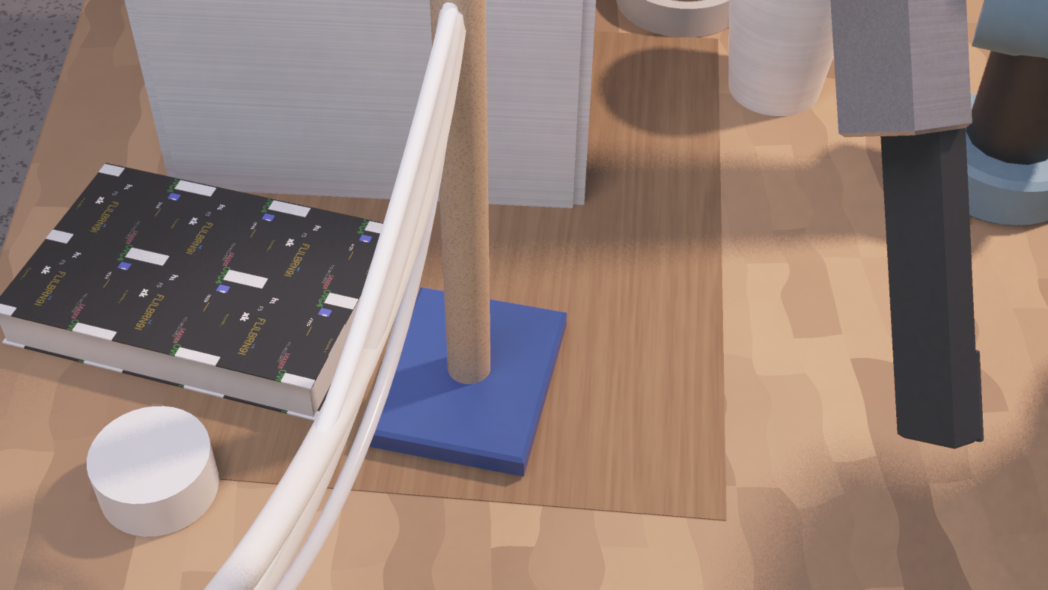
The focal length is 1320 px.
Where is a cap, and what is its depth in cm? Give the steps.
Pixel: (153, 471)
Edge pixels: (134, 410), (171, 533)
Size in pixels = √((171 − 134)² + (533 − 410)²) = 128 px
True size ≈ 6.5 cm
Depth = focal length × true size ÷ size in pixels = 1320 × 6.5 ÷ 128 = 67.0 cm
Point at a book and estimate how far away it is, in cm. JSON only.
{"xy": [196, 289], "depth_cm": 72.3}
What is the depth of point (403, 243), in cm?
50.5
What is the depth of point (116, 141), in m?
0.853
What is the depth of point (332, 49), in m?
0.736
